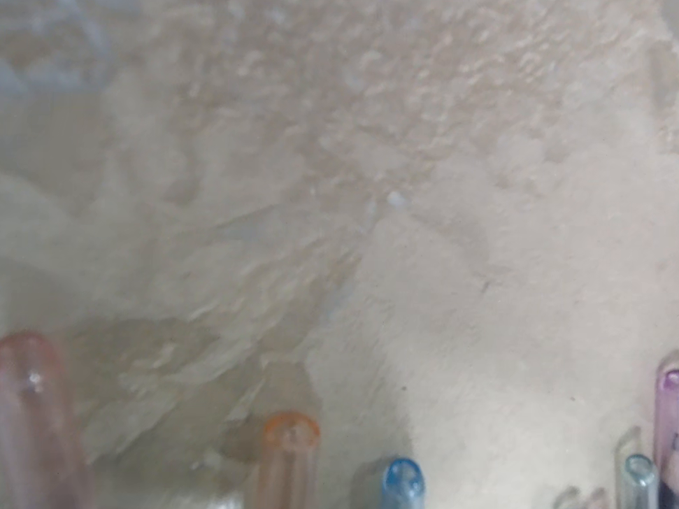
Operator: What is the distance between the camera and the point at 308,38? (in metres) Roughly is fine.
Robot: 0.07 metres
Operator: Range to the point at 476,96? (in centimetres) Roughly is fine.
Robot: 8 centimetres
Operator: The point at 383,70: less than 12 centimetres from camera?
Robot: yes
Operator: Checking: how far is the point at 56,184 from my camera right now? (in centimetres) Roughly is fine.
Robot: 7 centimetres
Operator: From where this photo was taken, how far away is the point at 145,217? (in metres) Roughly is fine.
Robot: 0.07 metres
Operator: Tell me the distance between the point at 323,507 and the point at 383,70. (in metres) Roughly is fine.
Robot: 0.07 metres
